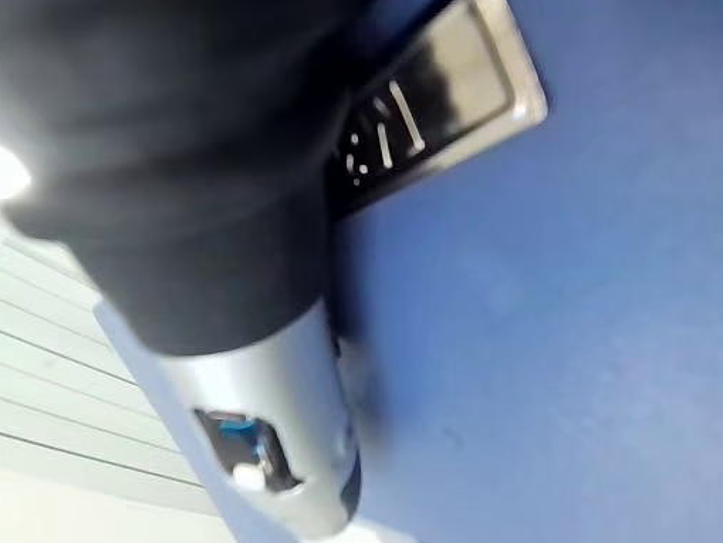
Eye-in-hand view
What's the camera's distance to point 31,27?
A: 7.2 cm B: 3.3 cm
A

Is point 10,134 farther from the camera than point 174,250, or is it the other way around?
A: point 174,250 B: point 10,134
A

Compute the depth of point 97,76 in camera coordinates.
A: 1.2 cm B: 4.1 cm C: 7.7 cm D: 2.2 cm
C

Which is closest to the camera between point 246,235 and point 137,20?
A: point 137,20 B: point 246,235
A

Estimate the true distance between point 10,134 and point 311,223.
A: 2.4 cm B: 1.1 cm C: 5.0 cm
C

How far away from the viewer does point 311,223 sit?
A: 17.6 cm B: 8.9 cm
B

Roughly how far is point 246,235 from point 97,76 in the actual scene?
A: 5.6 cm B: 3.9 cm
B

